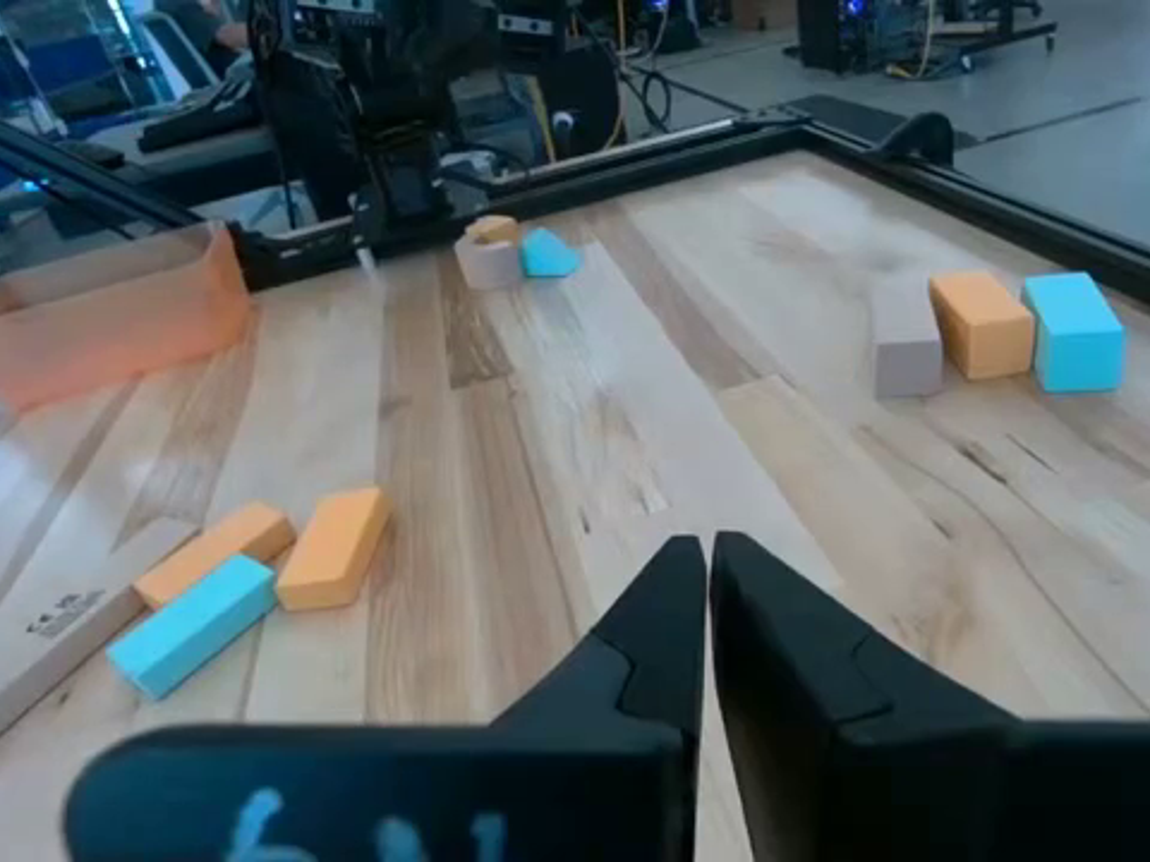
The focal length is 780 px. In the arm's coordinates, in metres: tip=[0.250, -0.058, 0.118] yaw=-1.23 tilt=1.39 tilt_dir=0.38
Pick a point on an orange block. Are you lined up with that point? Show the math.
Orange block: pixel (252, 535)
Spot straight below the gripper: below the picture
Offset right in the picture ≈ -0.205 m
Offset up in the picture ≈ 0.189 m
Picture right, in the arm's axes = (cos(yaw), sin(yaw)) = (cos(-1.23), sin(-1.23)) = (0.334, -0.942)
Picture up, in the arm's axes = (-sin(yaw), cos(yaw)) = (0.942, 0.334)
Move = offset right · picture right + offset up · picture up = -0.205 · (0.334, -0.942) + 0.189 · (0.942, 0.334) = (0.110, 0.256) m
Target = tip + move = (0.250, -0.058) + (0.110, 0.256) = (0.360, 0.198) m
Length of the move = √(0.110² + 0.256²) = 0.279 m
Lined up (within 0.02 m)? 0.279 ≥ 0.02, so no
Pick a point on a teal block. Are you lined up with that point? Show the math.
Teal block: pixel (178, 638)
Spot straight below the gripper: below the picture
Offset right in the picture ≈ -0.211 m
Offset up in the picture ≈ 0.130 m
Picture right, in the arm's axes = (cos(yaw), sin(yaw)) = (cos(-1.23), sin(-1.23)) = (0.334, -0.942)
Picture up, in the arm's axes = (-sin(yaw), cos(yaw)) = (0.942, 0.334)
Move = offset right · picture right + offset up · picture up = -0.211 · (0.334, -0.942) + 0.130 · (0.942, 0.334) = (0.052, 0.242) m
Target = tip + move = (0.250, -0.058) + (0.052, 0.242) = (0.302, 0.184) m
Length of the move = √(0.052² + 0.242²) = 0.248 m
Lined up (within 0.02 m)? 0.248 ≥ 0.02, so no
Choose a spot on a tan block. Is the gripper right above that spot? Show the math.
Tan block: pixel (983, 314)
Spot straight below the gripper: below the picture
Offset right in the picture ≈ 0.138 m
Offset up in the picture ≈ 0.254 m
Picture right, in the arm's axes = (cos(yaw), sin(yaw)) = (cos(-1.23), sin(-1.23)) = (0.334, -0.942)
Picture up, in the arm's axes = (-sin(yaw), cos(yaw)) = (0.942, 0.334)
Move = offset right · picture right + offset up · picture up = 0.138 · (0.334, -0.942) + 0.254 · (0.942, 0.334) = (0.285, -0.045) m
Target = tip + move = (0.250, -0.058) + (0.285, -0.045) = (0.535, -0.103) m
Length of the move = √(0.285² + (-0.045)²) = 0.289 m
Lined up (within 0.02 m)? 0.289 ≥ 0.02, so no
